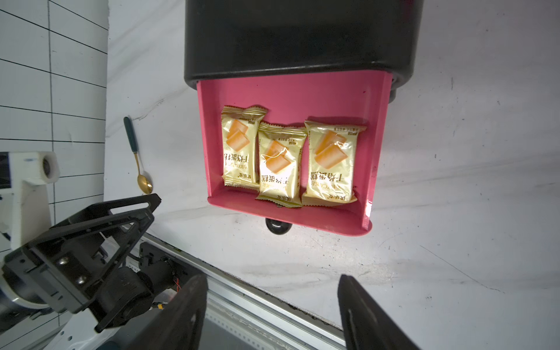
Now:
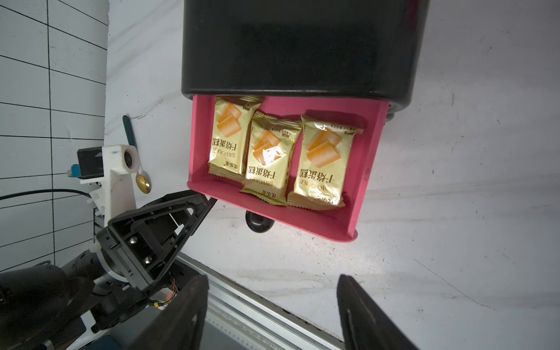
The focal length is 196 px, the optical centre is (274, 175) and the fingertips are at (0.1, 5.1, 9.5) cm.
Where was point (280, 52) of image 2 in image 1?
[282, 30]
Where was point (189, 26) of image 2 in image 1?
[191, 13]
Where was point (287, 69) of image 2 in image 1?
[289, 46]
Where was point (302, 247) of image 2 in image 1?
[307, 239]
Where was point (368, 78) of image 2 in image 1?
[370, 48]
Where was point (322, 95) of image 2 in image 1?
[325, 69]
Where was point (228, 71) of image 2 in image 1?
[231, 52]
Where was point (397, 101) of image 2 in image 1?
[400, 72]
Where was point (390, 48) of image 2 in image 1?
[392, 16]
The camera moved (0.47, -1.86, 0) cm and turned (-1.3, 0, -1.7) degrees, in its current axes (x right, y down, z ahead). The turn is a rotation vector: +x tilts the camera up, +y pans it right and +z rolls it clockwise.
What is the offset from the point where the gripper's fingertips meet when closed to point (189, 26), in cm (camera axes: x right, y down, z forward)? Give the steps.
Same point in image 1: (191, 13)
Lens distortion: small
Without the rotation = (191, 13) rotated by (1.3, 0, 1.7) degrees = (194, 3)
Disparity in y = 3 - 26 = -23 px
Pixels from centre = 3 - 175 = -172 px
Depth = (focal length * move down - pixels from centre * move ahead) / disparity = (196 * (-1.86) - (-172) * 0) / (-23) = (-364.56 - 0) / (-23) = -364.56 / (-23) = 15.9 cm
Right of the camera: about -6.9 cm
Down from the camera: about -11.3 cm
From the fingertips = (right, down, depth) - fingertips = (-6.9, -11.3, 15.9) - (0.1, 5.1, 9.5) = (-7.0, -16.4, 6.4) cm
Is that point where the fingertips would close? no
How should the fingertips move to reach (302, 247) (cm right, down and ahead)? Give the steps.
Same point in image 1: (307, 239)
Lens distortion: small, but non-square pixels can throw off triangulation
Depth by eye: about 34.0 cm
Right of the camera: about 4.9 cm
Down from the camera: about 11.6 cm
From the fingertips = (right, down, depth) - fingertips = (4.9, 11.6, 34.0) - (0.1, 5.1, 9.5) = (4.8, 6.5, 24.5) cm
Is that point where the fingertips would close? no
